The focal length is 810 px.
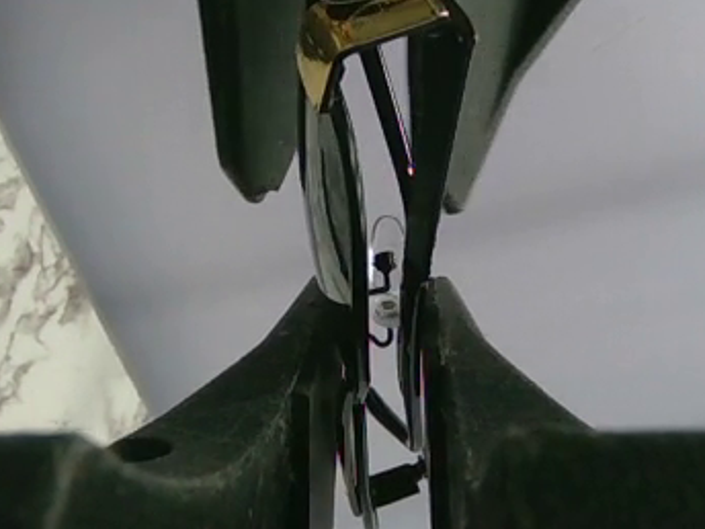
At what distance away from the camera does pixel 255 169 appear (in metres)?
0.13

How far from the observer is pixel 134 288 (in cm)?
65.6

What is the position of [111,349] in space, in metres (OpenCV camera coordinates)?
(-0.177, 0.062, 0.620)

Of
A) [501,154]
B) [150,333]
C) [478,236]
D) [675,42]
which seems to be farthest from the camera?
[150,333]

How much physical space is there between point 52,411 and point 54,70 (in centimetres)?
23.0

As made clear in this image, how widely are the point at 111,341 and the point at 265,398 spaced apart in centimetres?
55.9

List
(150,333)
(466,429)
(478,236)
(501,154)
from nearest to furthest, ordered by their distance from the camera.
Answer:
(466,429) < (501,154) < (478,236) < (150,333)

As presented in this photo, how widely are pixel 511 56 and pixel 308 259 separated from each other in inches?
19.67

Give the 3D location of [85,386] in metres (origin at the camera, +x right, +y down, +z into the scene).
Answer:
(-0.183, 0.083, 0.580)

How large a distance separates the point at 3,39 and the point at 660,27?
44.6cm

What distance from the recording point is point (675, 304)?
614 millimetres

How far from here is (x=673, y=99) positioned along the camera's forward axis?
528 mm

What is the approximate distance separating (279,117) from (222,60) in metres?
0.02

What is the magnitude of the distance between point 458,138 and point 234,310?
0.56 metres

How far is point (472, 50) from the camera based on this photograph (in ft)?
0.36

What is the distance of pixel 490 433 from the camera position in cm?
7.7

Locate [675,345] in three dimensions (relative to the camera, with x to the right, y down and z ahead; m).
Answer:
(0.260, 0.065, 0.634)

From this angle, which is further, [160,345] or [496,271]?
[160,345]

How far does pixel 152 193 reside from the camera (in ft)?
2.00

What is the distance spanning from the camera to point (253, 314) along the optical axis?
659mm

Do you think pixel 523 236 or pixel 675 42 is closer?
pixel 675 42

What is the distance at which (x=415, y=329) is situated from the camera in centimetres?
13.0

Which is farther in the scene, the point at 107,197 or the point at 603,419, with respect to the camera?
the point at 603,419
